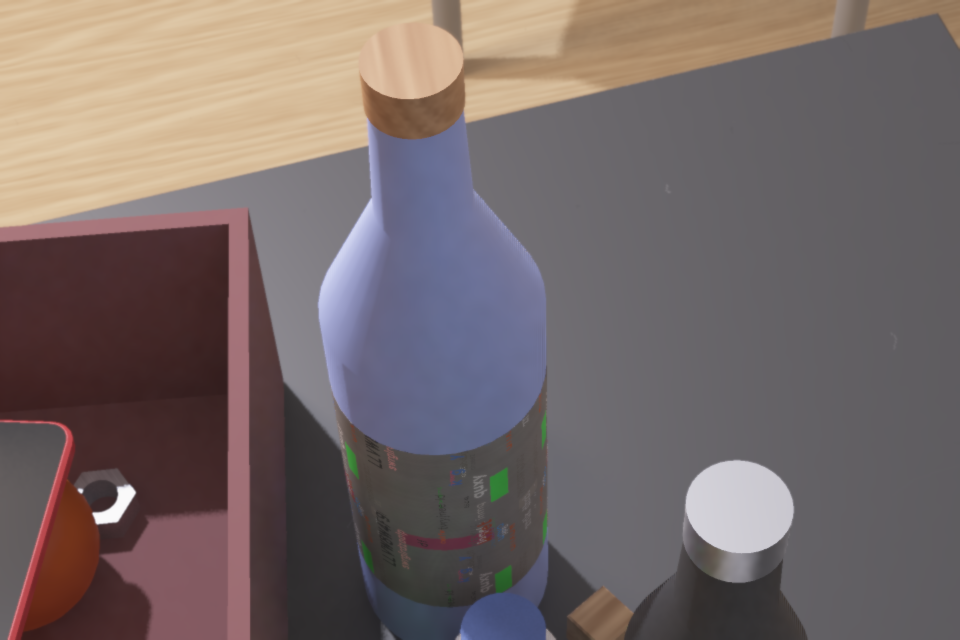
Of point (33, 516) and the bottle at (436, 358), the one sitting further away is point (33, 516).
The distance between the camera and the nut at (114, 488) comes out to 80cm.
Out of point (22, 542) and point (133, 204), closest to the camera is point (22, 542).
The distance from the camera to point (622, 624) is 74cm.
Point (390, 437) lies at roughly 64cm from the camera.
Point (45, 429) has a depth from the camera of 74cm.
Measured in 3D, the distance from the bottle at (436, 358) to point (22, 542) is 20cm.
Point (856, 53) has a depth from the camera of 95cm.
